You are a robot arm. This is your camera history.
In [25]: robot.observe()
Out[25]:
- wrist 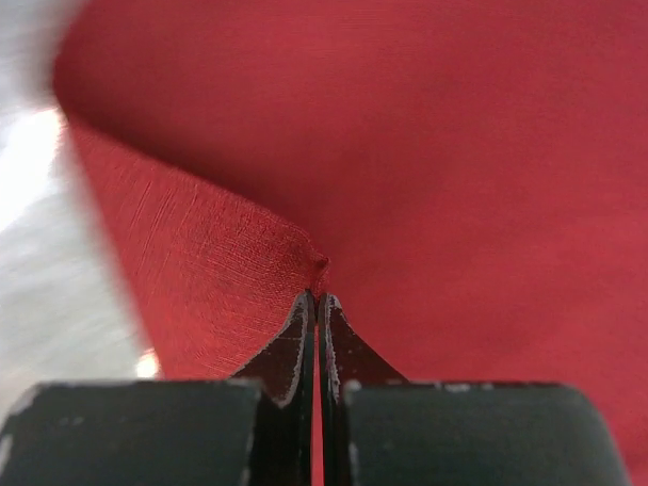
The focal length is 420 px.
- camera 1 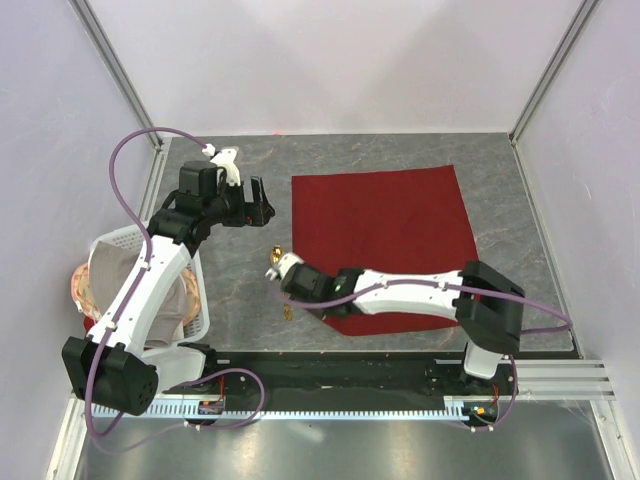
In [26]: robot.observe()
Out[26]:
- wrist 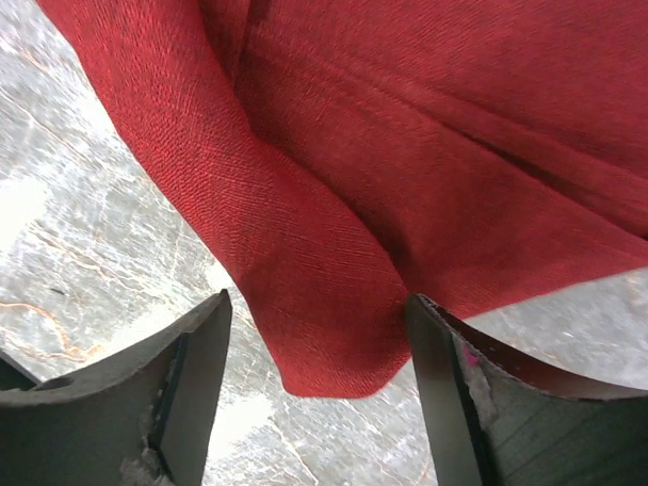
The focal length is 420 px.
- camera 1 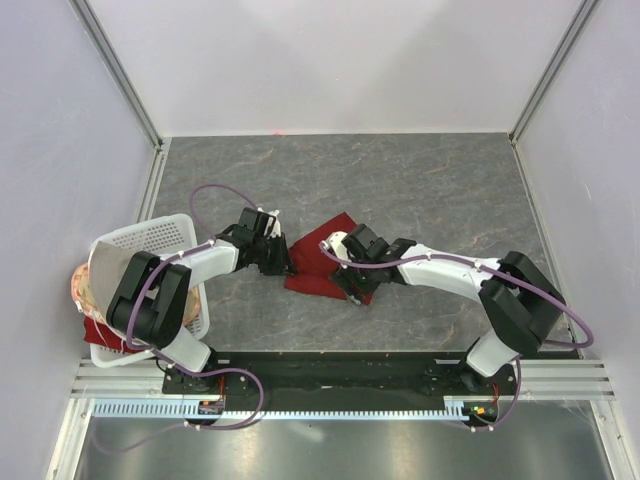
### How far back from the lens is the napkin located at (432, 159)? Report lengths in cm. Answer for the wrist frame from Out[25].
approximately 20.2 cm

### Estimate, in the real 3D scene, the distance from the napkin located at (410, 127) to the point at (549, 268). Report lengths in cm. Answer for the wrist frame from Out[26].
approximately 7.1 cm

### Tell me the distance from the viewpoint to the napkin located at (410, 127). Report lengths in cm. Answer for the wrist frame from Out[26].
approximately 14.3 cm

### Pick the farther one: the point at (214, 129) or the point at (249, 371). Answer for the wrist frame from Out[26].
the point at (249, 371)

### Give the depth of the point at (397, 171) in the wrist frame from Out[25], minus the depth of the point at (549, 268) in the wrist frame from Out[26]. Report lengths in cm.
5.1 cm

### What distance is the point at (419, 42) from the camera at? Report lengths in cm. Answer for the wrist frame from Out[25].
approximately 18.5 cm

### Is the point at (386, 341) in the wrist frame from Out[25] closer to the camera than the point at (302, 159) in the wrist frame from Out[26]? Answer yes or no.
no

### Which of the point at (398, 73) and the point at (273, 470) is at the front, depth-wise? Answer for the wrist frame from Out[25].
the point at (273, 470)

